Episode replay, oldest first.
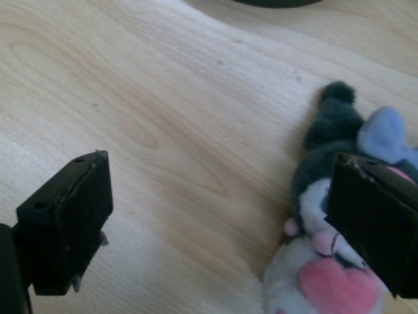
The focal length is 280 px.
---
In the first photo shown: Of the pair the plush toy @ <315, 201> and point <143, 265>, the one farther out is point <143, 265>.
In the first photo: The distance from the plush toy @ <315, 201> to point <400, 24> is 0.129 m.
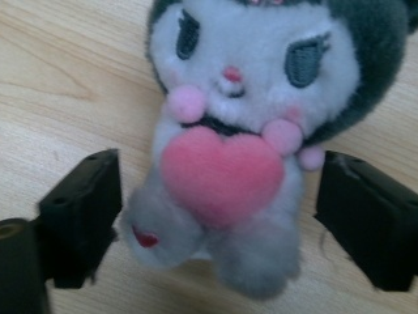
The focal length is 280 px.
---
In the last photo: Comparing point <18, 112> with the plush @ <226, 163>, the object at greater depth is point <18, 112>.
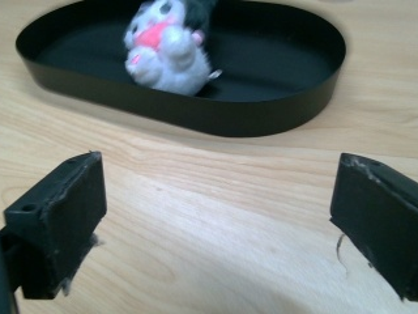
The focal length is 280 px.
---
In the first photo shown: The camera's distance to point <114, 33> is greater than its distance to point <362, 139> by 0.032 m.
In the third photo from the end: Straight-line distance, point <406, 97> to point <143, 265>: 0.186 m.
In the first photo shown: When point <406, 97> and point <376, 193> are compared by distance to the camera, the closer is point <376, 193>.
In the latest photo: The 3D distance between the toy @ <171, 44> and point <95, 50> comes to 0.152 m.
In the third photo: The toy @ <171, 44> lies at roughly 0.181 m from the camera.
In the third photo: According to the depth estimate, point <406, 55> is 0.249 m from the camera.
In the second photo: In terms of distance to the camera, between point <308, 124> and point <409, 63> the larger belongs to point <409, 63>.
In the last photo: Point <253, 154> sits 0.182 m from the camera.
